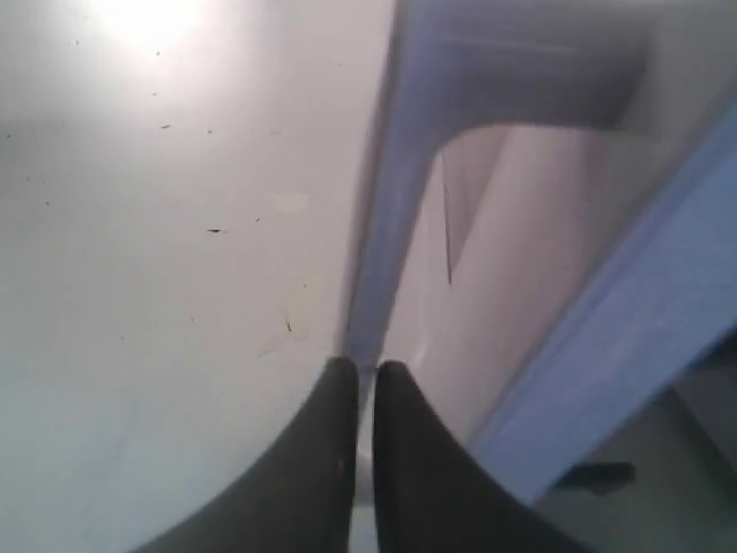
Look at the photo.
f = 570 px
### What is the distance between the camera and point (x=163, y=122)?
0.410 m

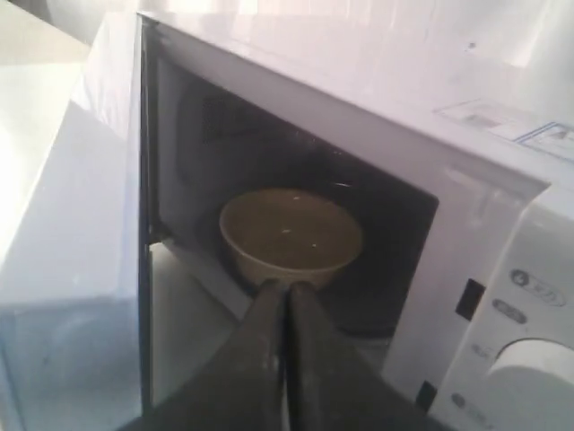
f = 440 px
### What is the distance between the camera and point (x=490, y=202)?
0.169 m

